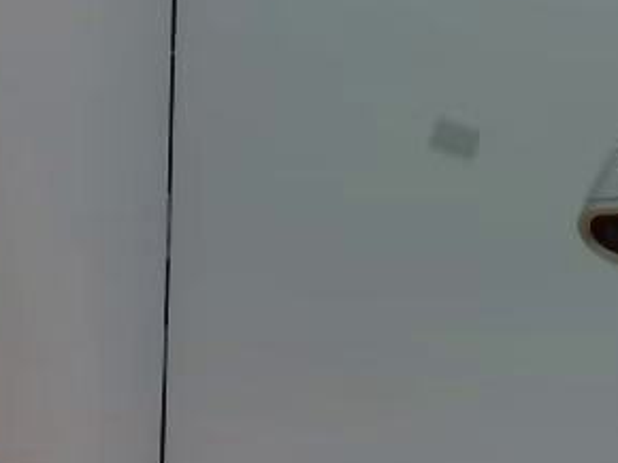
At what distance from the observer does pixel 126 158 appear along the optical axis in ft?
2.763

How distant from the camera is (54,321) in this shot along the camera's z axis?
2.539 ft

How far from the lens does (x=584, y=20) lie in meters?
0.805

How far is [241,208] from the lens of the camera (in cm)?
89.0

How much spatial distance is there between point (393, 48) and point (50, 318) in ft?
0.913

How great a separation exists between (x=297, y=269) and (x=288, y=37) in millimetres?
158

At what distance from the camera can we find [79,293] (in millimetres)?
799

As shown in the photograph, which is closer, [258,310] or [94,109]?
[94,109]

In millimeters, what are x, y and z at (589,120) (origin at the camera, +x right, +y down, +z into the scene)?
(177, -70, 813)

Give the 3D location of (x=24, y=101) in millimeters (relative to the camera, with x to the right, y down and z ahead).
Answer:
(-158, -73, 722)

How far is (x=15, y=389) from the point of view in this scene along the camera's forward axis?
2.435ft

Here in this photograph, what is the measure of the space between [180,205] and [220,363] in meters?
0.113

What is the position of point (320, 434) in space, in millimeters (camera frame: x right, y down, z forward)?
(8, 137, 895)

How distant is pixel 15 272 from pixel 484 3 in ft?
1.101

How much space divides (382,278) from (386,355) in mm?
52

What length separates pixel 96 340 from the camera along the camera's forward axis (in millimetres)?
826

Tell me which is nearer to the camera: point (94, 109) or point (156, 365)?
point (94, 109)

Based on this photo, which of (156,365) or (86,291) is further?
(156,365)

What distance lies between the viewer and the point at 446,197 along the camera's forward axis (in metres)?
0.847

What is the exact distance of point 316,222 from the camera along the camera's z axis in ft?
2.873

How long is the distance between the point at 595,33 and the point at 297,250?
0.245 meters
